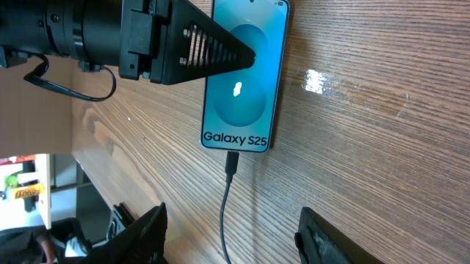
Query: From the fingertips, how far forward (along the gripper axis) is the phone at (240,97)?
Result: 144 mm along the approach axis.
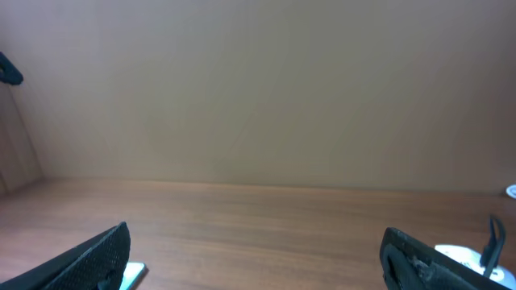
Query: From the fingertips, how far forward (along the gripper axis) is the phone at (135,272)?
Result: 225 mm along the approach axis.
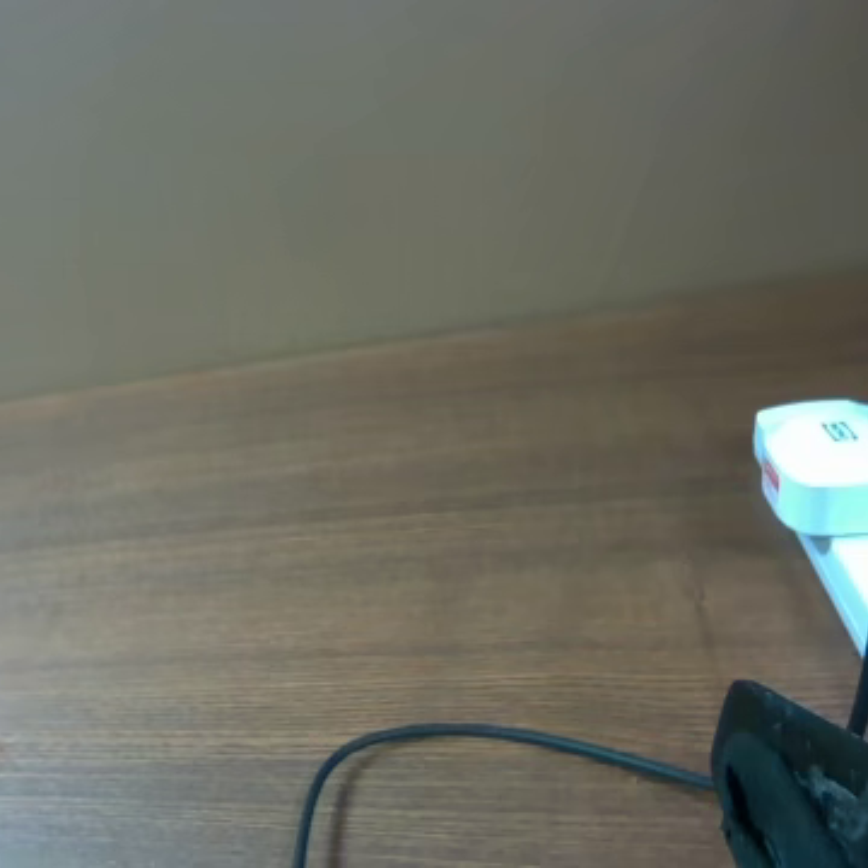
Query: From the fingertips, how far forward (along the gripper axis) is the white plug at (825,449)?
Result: 196 mm along the approach axis.
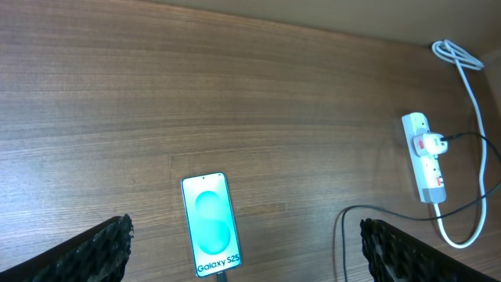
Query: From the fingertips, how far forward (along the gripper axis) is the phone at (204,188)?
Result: 250 mm along the approach axis.
